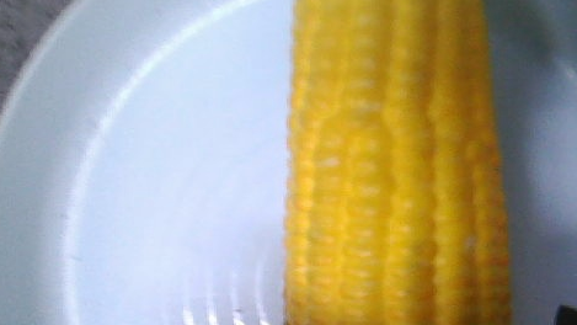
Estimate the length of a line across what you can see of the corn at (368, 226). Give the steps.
Actual span ≈ 4.2 cm
Edge pixels: (286, 226), (506, 226)
Span in the image = 506 − 286 = 220 px
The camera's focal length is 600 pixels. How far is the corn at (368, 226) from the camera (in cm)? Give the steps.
Depth = focal length × actual span / span in the image = 600 × 4.2 / 220 = 11.5 cm
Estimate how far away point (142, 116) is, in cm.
16.4
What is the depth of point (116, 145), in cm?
16.5
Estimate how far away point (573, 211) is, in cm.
14.7
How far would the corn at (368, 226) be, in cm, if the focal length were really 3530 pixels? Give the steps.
Depth = focal length × actual span / span in the image = 3530 × 4.2 / 220 = 67.4 cm
